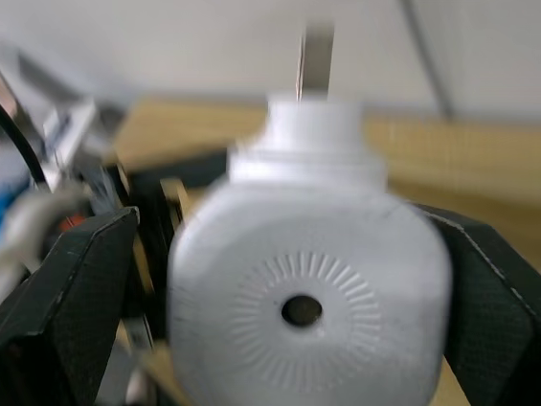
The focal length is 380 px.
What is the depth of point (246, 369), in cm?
7.9
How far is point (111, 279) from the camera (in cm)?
8.0
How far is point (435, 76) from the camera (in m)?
0.28
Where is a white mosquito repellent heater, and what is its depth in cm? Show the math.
Pixel: (307, 302)
Edge pixels: (171, 252), (446, 252)
Size in pixels = 446 − 171 = 275 px
Actual size ≈ 5.4 cm
Distance = focal length × actual size ÷ size in pixels = 380 × 5.4 ÷ 275 = 7.5 cm
